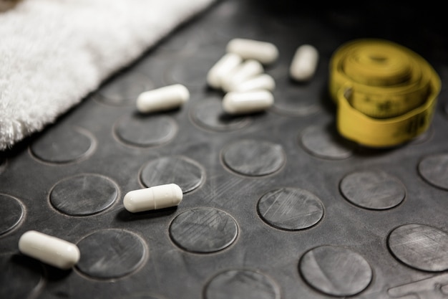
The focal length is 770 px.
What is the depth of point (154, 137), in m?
0.296
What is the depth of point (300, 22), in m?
0.380
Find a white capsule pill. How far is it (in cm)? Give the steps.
Location: (49, 249)
Endpoints: (18, 239), (79, 259)
Size in pixels = √((79 − 18)² + (259 − 239)²) = 64 px
True size ≈ 2.0 cm
Depth = focal length × true size / size in pixels = 770 × 2.0 / 64 = 24.1 cm
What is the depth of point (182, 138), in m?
0.296
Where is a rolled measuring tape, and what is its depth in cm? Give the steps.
Location: (381, 92)
Endpoints: (336, 50), (424, 130)
Size in pixels = √((424 − 336)² + (130 − 50)²) = 119 px
True size ≈ 4.7 cm
Depth = focal length × true size / size in pixels = 770 × 4.7 / 119 = 30.4 cm
